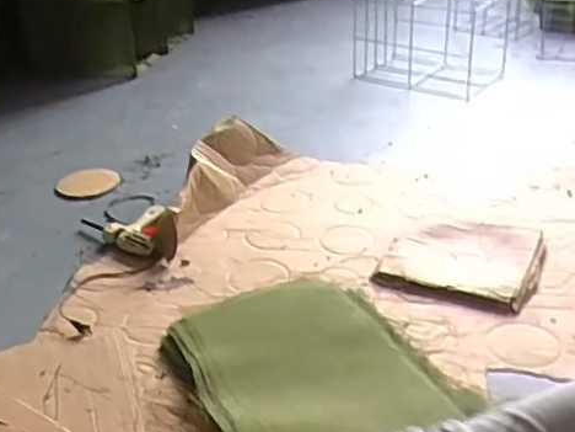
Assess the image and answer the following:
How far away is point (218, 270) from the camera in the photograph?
151.4 centimetres

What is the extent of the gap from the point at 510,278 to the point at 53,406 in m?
0.843

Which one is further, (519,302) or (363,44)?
(363,44)

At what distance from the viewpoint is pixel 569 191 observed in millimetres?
1756

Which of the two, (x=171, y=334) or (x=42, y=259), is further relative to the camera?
(x=42, y=259)

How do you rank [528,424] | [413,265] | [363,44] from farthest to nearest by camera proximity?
[363,44], [413,265], [528,424]

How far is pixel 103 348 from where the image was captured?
1.286 m

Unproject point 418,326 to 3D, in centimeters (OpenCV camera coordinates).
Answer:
(23.2, 19.6, 133.5)

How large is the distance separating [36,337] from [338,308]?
0.547 meters

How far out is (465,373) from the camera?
3.987 ft

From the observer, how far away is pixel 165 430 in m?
1.127

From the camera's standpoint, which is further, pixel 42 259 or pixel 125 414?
pixel 42 259

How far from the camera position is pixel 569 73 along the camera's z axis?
2.434m

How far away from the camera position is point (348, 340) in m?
1.248

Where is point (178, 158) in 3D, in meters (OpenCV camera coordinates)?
(-0.284, -0.151, 1.947)

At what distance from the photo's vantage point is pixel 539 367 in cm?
122.8

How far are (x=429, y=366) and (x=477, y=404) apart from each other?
0.349 feet

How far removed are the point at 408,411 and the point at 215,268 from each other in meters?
0.553

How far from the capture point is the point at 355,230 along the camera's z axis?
1644 mm

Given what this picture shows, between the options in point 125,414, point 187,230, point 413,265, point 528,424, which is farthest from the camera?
point 187,230

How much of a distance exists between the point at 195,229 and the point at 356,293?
0.404 meters

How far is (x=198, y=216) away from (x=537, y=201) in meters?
0.768

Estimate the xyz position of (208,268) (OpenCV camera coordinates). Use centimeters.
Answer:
(-16.1, 10.7, 151.4)
